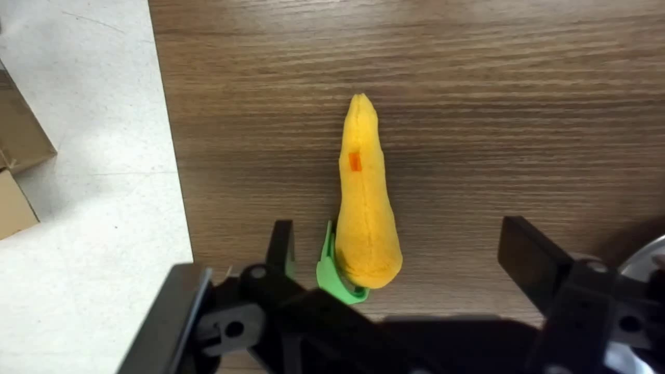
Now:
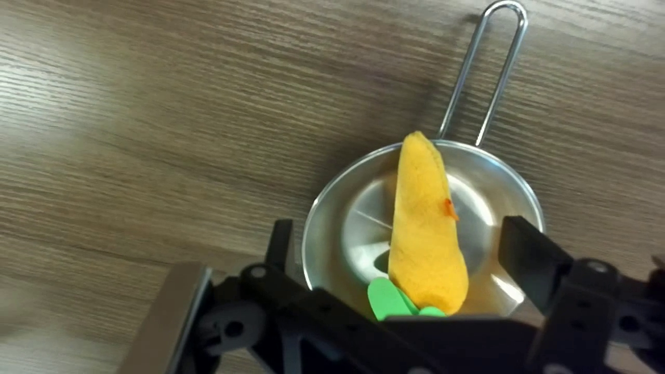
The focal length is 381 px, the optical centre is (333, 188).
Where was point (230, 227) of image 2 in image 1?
hidden
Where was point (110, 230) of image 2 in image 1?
hidden
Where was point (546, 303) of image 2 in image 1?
on the gripper
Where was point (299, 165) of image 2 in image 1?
hidden
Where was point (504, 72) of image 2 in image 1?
out of view
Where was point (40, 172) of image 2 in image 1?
hidden
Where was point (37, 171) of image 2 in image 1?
hidden
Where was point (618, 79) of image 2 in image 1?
out of view
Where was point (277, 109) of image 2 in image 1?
hidden
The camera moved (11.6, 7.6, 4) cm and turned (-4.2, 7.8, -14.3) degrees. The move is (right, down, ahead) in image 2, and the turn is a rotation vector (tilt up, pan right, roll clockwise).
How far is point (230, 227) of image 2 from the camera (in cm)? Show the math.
In image 1: hidden, so can't triangulate
Depth ~ 26.5 cm
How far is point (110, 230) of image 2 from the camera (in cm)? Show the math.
In image 1: hidden, so can't triangulate
Depth ~ 27.2 cm
